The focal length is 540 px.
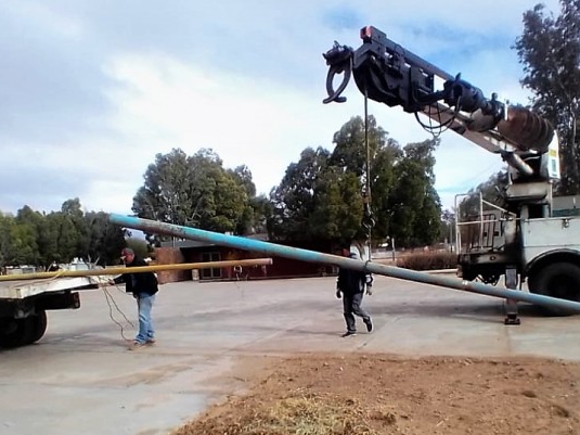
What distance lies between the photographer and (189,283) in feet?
106

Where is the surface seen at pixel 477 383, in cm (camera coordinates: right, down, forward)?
(206, 183, 580)

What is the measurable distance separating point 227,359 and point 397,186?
27.4m

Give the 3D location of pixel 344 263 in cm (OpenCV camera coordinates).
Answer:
(32, 27, 313)

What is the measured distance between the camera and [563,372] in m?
6.11

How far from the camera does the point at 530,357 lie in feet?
23.0

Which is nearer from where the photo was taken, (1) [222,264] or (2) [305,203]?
(1) [222,264]

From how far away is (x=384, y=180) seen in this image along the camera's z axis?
3329 cm

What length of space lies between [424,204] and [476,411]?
99.8ft

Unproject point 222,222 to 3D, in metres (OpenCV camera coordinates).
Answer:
(-5.24, 0.45, 42.36)

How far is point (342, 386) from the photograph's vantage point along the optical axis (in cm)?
587

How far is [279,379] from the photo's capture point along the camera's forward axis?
643 cm

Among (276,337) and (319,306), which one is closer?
(276,337)

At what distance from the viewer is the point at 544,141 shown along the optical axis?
1049 centimetres

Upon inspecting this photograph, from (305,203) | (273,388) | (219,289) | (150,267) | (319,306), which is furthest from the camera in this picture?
(305,203)

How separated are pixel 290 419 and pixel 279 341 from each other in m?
4.91

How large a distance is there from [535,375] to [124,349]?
6449 mm

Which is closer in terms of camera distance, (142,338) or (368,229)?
(368,229)

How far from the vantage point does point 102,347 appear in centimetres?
948

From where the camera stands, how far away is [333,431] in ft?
13.6

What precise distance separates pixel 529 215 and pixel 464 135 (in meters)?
2.28

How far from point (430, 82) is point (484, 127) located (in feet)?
7.11

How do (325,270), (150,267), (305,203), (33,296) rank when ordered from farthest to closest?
(305,203) → (325,270) → (33,296) → (150,267)
